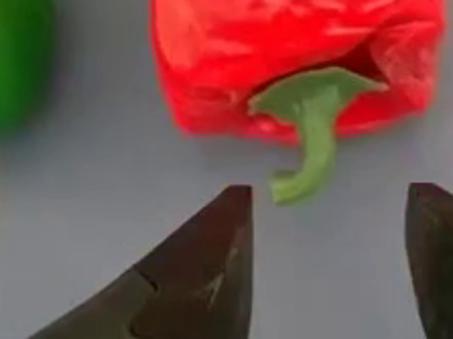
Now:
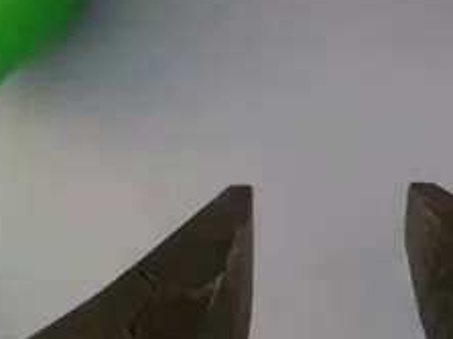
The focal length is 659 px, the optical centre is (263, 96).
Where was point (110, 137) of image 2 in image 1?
[69, 200]
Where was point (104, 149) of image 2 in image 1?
[64, 212]
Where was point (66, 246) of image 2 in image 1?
[28, 304]
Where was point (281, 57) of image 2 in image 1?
hidden
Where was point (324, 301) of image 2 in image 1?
[267, 334]
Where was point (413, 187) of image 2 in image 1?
on the gripper
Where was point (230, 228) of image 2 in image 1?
on the gripper
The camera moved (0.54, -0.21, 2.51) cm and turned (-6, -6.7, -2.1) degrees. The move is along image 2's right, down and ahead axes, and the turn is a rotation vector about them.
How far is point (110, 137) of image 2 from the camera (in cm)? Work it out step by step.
Match in image 1: (69, 200)
Lens distortion: small
With the camera's turn undone = (69, 200) rotated by (6, 6.7, 2.1) degrees = (150, 123)
Parallax in x = 150 − 110 = 40 px
Pixels from centre = 150 − 263 = -113 px
Depth = (focal length × move right − pixels from centre × move ahead) ÷ parallax = (659 × 0.54 − (-113) × 2.51) ÷ 40 = (355.86 − (-283.63)) ÷ 40 = 639.49 ÷ 40 = 16.0 cm
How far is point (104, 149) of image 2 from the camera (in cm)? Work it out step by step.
Match in image 1: (64, 212)
Lens distortion: small
With the camera's turn undone = (64, 212) rotated by (6, 6.7, 2.1) degrees = (145, 134)
Parallax in x = 145 − 104 = 41 px
Pixels from centre = 145 − 263 = -118 px
Depth = (focal length × move right − pixels from centre × move ahead) ÷ parallax = (659 × 0.54 − (-118) × 2.51) ÷ 41 = (355.86 − (-296.18)) ÷ 41 = 652.04 ÷ 41 = 15.9 cm
